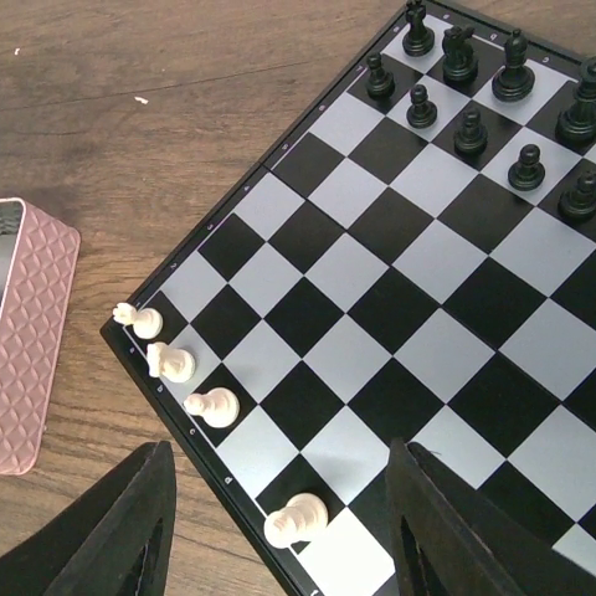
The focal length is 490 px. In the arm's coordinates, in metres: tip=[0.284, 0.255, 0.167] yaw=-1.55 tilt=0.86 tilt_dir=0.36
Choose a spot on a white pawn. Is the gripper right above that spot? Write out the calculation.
White pawn: at (217, 406)
Going straight down, the gripper lands at: (390, 478)
Error right in the image ≈ -0.079 m
Error up in the image ≈ 0.033 m
Image right, in the arm's axes = (cos(yaw), sin(yaw)) = (cos(-1.55), sin(-1.55)) = (0.021, -1.000)
Image up, in the arm's axes = (-sin(yaw), cos(yaw)) = (1.000, 0.021)
Move = error right × image right + error up × image up = -0.079 × (0.021, -1.000) + 0.033 × (1.000, 0.021) = (0.031, 0.080) m
Target = tip + move = (0.284, 0.255) + (0.031, 0.080) = (0.315, 0.335) m
Distance to move = √(0.031² + 0.080²) = 0.086 m
Lined up (within 0.02 m)? 0.086 ≥ 0.02, so no
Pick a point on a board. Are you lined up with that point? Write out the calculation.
Board: at (371, 288)
Going straight down, the gripper lands at: (390, 478)
Error right in the image ≈ -0.002 m
Error up in the image ≈ 0.089 m
Image right, in the arm's axes = (cos(yaw), sin(yaw)) = (cos(-1.55), sin(-1.55)) = (0.021, -1.000)
Image up, in the arm's axes = (-sin(yaw), cos(yaw)) = (1.000, 0.021)
Move = error right × image right + error up × image up = -0.002 × (0.021, -1.000) + 0.089 × (1.000, 0.021) = (0.089, 0.004) m
Target = tip + move = (0.284, 0.255) + (0.089, 0.004) = (0.373, 0.259) m
Distance to move = √(0.089² + 0.004²) = 0.089 m
Lined up (within 0.02 m)? 0.089 ≥ 0.02, so no
